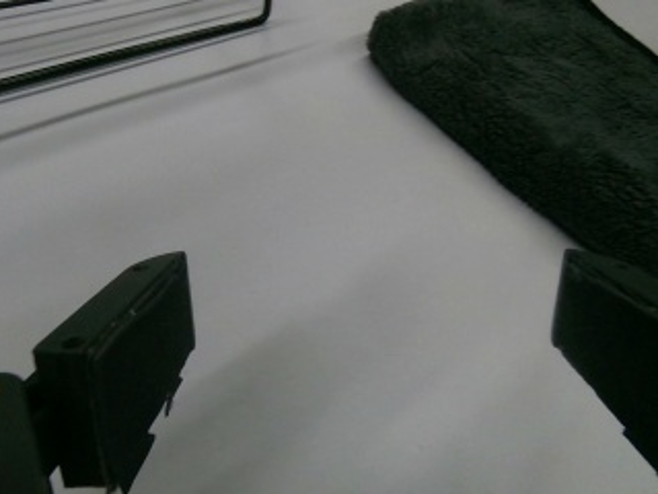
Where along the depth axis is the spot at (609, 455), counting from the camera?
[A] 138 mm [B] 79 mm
[A] 138 mm
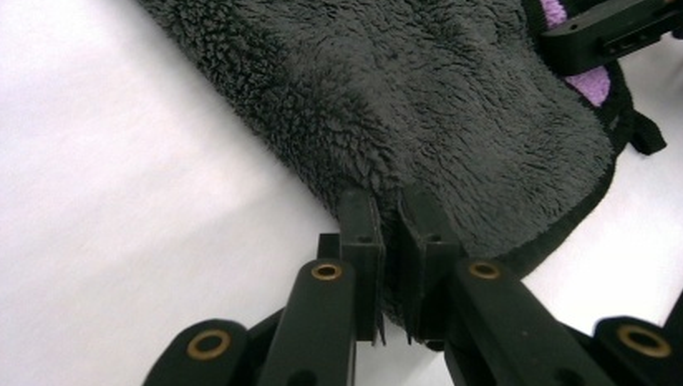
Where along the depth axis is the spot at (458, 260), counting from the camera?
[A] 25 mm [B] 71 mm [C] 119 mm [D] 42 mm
[B] 71 mm
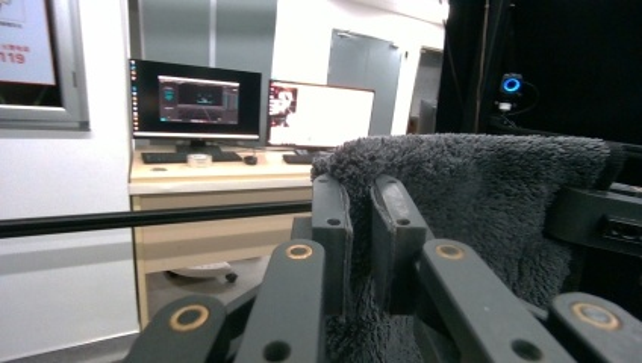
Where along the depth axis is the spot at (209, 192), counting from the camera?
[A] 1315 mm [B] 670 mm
[A] 1315 mm
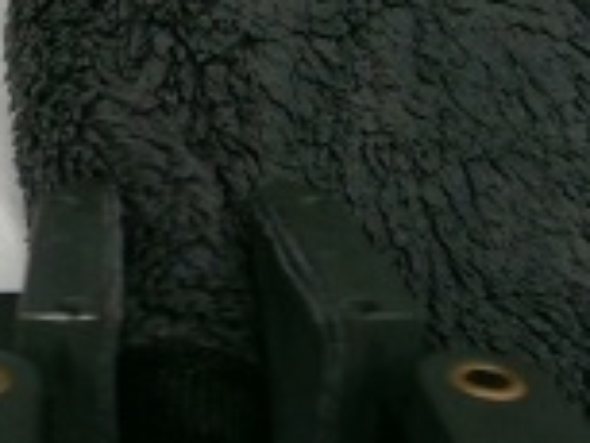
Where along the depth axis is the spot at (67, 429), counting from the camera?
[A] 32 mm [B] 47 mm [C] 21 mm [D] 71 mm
[D] 71 mm
